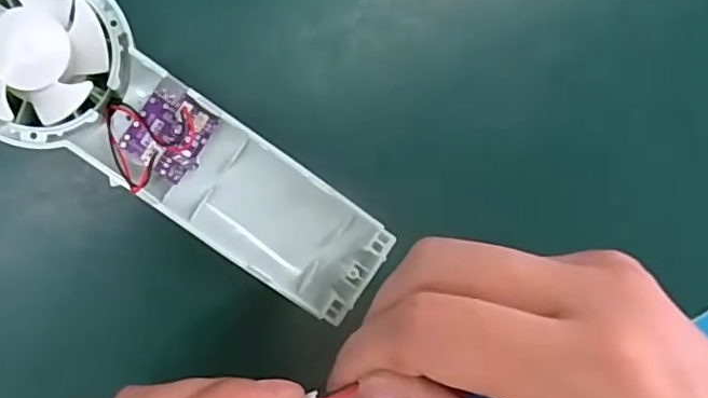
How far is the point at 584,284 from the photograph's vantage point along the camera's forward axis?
0.544ft

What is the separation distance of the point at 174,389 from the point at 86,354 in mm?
214

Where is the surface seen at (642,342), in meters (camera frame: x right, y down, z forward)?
(0.065, 0.033, 0.155)

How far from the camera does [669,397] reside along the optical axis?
152 mm

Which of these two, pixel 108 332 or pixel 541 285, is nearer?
pixel 541 285

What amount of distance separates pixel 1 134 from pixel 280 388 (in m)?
0.126

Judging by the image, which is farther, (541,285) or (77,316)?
(77,316)

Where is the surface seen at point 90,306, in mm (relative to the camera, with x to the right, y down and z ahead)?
(-159, 65, 360)

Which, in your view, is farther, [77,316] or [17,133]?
[77,316]

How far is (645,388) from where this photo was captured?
0.148 m

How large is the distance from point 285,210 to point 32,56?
103 millimetres

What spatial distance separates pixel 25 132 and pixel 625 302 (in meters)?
0.187

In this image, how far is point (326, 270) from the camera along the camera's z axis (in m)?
0.239

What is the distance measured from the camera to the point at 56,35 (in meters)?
0.188

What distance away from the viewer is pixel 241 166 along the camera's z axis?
0.227 m

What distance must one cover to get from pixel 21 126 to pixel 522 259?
0.543 feet

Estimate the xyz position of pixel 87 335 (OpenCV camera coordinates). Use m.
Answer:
(-0.159, 0.082, 0.357)

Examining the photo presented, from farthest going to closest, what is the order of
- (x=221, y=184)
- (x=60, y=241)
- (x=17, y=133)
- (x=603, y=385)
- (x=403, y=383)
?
(x=60, y=241) > (x=221, y=184) > (x=17, y=133) > (x=403, y=383) > (x=603, y=385)

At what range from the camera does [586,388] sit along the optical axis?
146mm

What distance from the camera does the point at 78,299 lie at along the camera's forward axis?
356mm

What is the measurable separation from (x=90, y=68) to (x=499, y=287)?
143 millimetres

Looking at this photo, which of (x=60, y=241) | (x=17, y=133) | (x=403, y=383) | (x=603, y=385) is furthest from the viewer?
(x=60, y=241)

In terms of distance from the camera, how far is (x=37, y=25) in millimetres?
185
